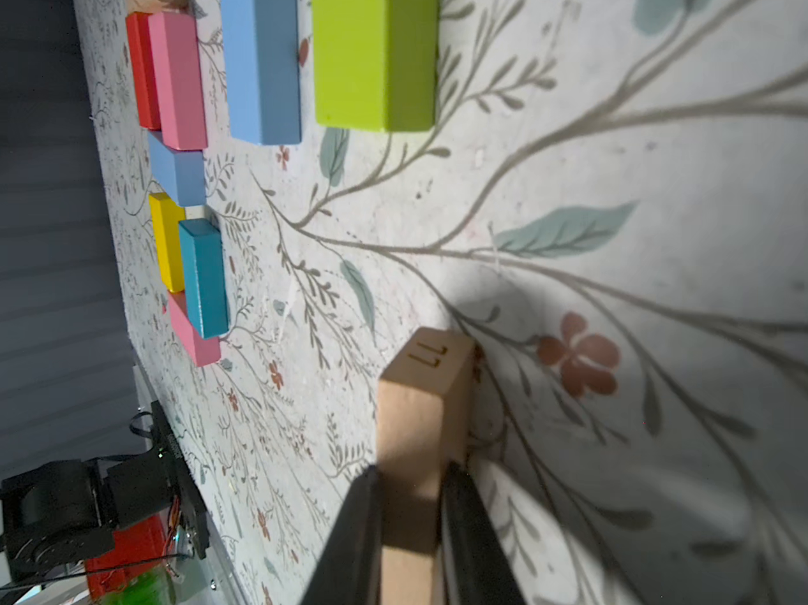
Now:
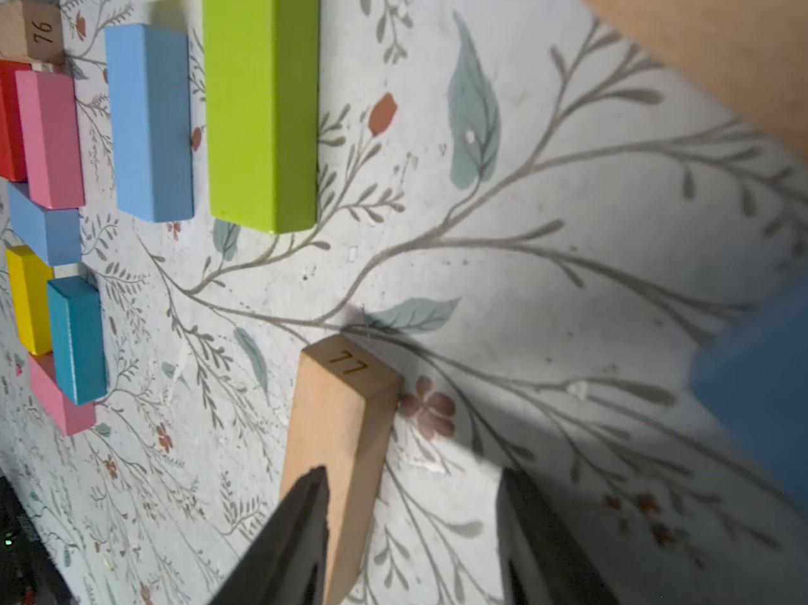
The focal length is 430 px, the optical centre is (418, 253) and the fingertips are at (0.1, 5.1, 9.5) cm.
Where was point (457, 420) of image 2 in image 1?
[622, 374]
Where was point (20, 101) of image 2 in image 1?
[153, 49]
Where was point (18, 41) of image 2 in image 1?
out of view
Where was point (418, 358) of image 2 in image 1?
[566, 289]
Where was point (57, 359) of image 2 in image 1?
[188, 296]
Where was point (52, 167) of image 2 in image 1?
[179, 110]
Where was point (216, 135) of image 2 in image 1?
[321, 41]
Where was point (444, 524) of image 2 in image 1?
[592, 507]
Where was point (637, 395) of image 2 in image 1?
out of view
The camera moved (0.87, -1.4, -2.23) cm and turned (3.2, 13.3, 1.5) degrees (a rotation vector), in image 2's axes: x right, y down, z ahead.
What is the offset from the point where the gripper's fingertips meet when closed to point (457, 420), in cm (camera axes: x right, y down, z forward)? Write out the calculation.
Same point in image 1: (622, 374)
Lens distortion: small
With the camera's turn undone = (622, 374) rotated by (-3.2, -13.3, -1.5) degrees = (515, 386)
Shift in x = 515 − 457 = 58 px
Pixels from centre = 515 − 418 = 97 px
Depth = (focal length × move right − pixels from centre × move ahead) ÷ shift = (430 × 0.87 − 97 × (-2.23)) ÷ 58 = (374.1 − (-216.31)) ÷ 58 = 590.41 ÷ 58 = 10.2 cm
Right of the camera ≈ 0.9 cm
Down from the camera ≈ 3.7 cm
Offset = (right, down, depth) − fingertips = (0.9, 3.7, 10.2) − (0.1, 5.1, 9.5) = (0.8, -1.4, 0.7) cm
Is that point where the fingertips would close? maybe
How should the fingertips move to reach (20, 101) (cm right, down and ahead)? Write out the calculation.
Same point in image 1: (153, 49)
Lens distortion: small
With the camera's turn undone = (153, 49) rotated by (-3.2, -13.3, -1.5) degrees = (-7, 50)
Shift in y = 50 − 101 = -51 px
Pixels from centre = 50 − 253 = -203 px
Depth = (focal length × move down − pixels from centre × move ahead) ÷ shift = (430 × (-1.4) − (-203) × (-2.23)) ÷ (-51) = (-602 − 452.69) ÷ (-51) = -1054.69 ÷ (-51) = 20.7 cm
Right of the camera ≈ -19.2 cm
Down from the camera ≈ -6.9 cm
Offset = (right, down, depth) − fingertips = (-19.2, -6.9, 20.7) − (0.1, 5.1, 9.5) = (-19.3, -12.0, 11.2) cm
Is that point where the fingertips would close? no
